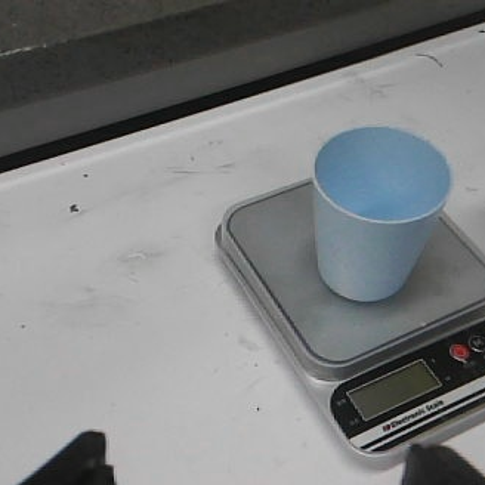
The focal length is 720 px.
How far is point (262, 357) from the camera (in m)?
0.46
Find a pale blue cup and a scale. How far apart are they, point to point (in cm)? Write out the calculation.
Pale blue cup: pixel (380, 178), depth ≈ 42.8 cm
Scale: pixel (423, 363), depth ≈ 43.4 cm
Gap in the image plane ≈ 11.3 cm
Depth gap = 43.4 - 42.8 = 0.6 cm
Total distance = √(gap in the image plane² + depth gap²) = √(11.3² + 0.6²) = 11.3 cm
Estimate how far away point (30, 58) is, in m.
0.49
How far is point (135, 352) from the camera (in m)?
0.46
